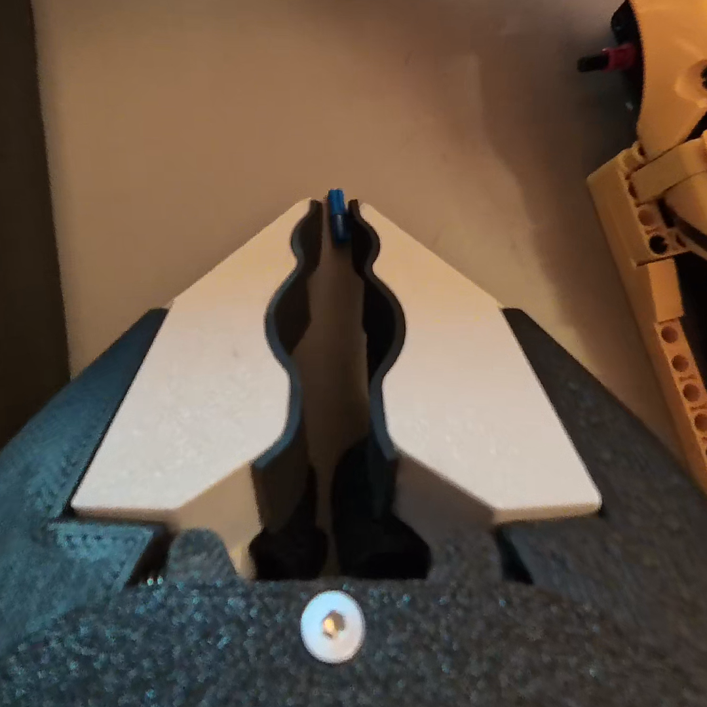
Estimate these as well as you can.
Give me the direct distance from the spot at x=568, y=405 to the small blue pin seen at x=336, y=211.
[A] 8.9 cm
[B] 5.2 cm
[A] 8.9 cm
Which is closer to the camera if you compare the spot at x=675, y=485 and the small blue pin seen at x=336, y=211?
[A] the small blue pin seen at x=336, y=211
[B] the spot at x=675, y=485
[B] the spot at x=675, y=485
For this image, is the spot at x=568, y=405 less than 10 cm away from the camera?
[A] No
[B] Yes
[B] Yes
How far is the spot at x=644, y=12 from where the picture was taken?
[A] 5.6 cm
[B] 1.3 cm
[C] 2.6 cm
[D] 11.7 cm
[D] 11.7 cm
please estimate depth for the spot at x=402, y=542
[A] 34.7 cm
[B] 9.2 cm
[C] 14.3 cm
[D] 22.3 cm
[C] 14.3 cm
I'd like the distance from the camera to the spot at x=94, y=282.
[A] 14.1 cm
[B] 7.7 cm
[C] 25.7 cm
[A] 14.1 cm
